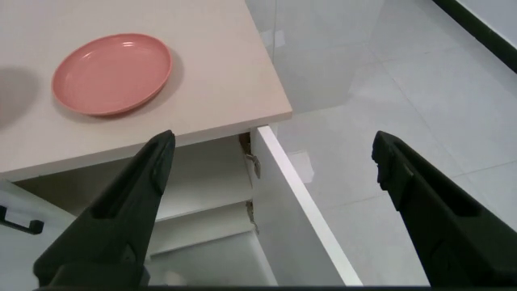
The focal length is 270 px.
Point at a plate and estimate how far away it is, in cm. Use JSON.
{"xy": [111, 75], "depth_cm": 39.9}
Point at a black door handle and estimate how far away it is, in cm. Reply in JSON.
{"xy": [35, 229], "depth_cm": 46.2}
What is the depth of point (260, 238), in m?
0.85
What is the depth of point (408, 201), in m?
0.10
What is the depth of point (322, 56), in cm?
110.4
